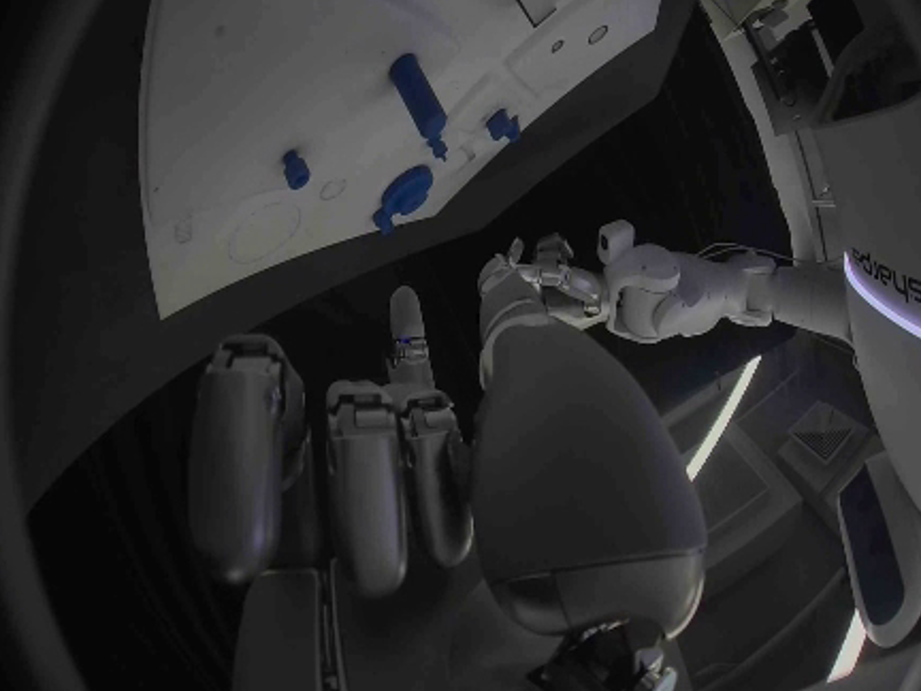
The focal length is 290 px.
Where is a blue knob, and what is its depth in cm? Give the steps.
Location: (408, 195)
Opposite edges: (376, 224), (429, 171)
Size in the image = √((429 − 376)² + (224 − 171)²) = 75 px
True size ≈ 7.6 cm
Depth = focal length × true size / size in the image = 290 × 7.6 / 75 = 29.4 cm
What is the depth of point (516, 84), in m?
0.216
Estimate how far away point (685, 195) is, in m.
1.039
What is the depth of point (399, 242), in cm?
46.6
